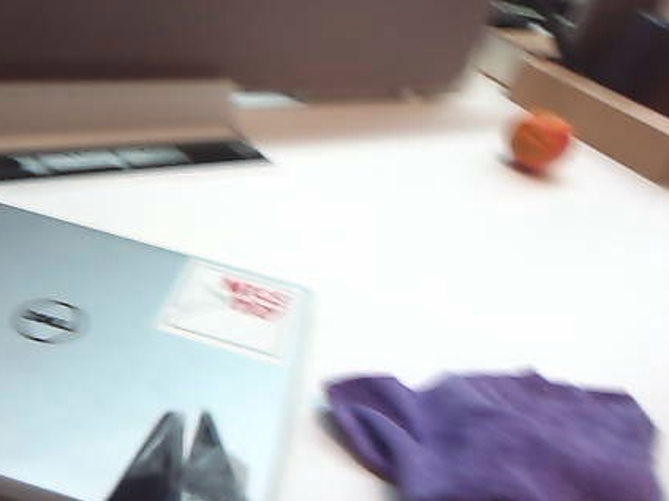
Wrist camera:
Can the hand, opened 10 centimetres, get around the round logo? Yes.
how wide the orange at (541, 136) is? 7 centimetres.
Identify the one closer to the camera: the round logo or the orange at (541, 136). The round logo.
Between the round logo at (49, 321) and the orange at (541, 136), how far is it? 64 centimetres.
